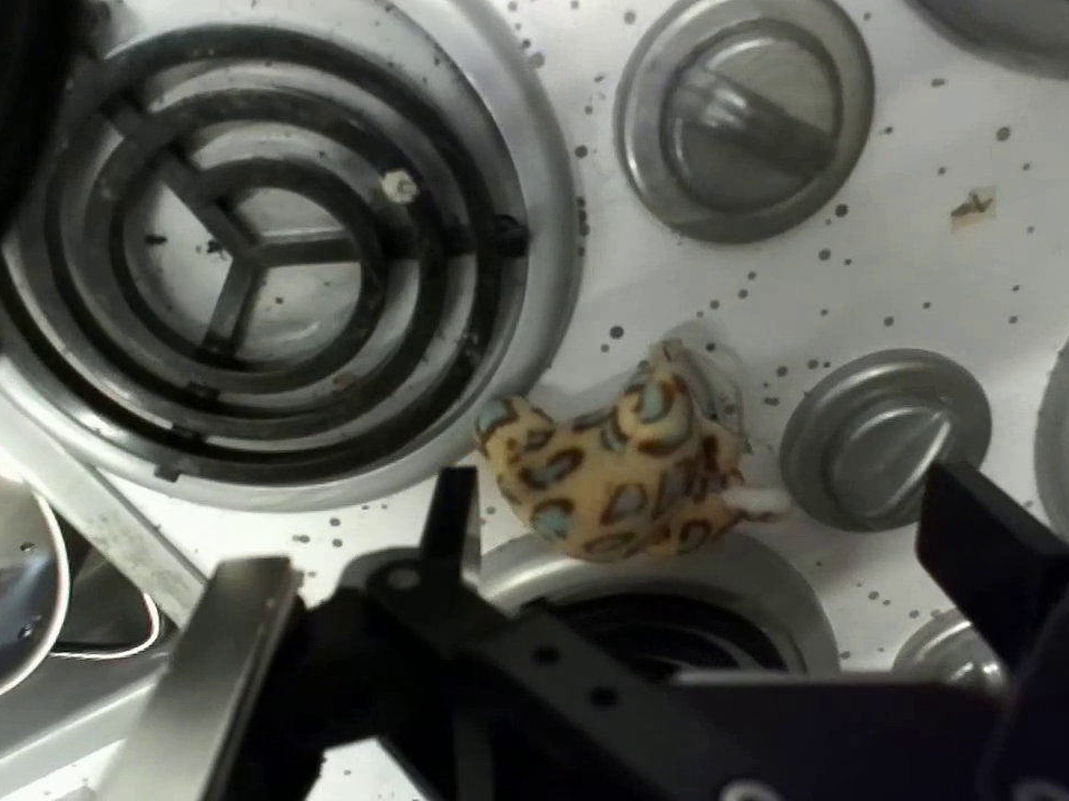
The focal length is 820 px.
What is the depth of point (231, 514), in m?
0.204
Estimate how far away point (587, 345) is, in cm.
18.4
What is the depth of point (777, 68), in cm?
15.1
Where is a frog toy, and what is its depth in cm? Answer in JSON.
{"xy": [621, 480], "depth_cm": 15.6}
